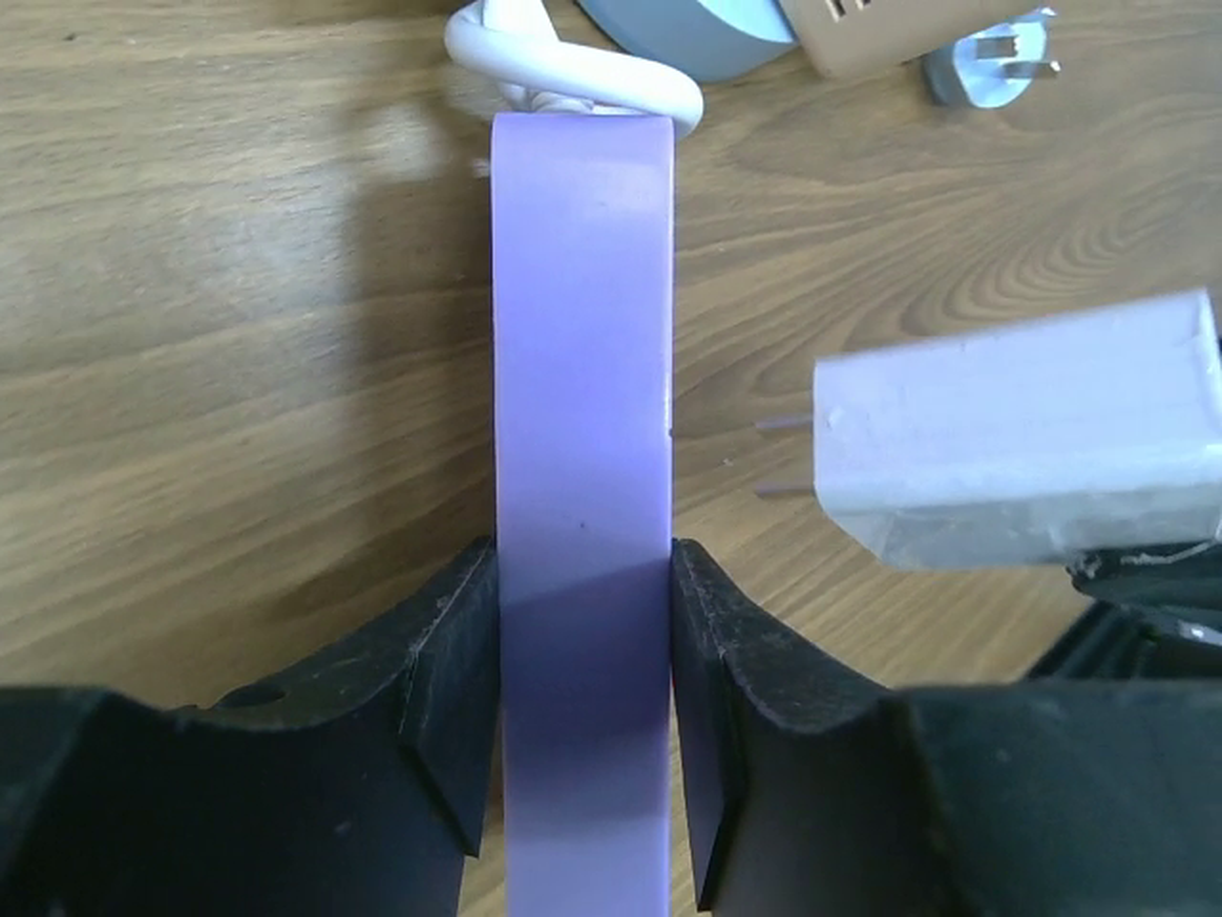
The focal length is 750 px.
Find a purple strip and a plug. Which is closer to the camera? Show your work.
Purple strip: at (583, 186), depth ≈ 12.6 cm
Plug: at (986, 67), depth ≈ 25.0 cm
Comparison: 12.6 < 25.0
Answer: purple strip
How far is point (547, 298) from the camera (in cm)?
12.7
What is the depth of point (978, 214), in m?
0.293
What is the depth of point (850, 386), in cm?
12.2
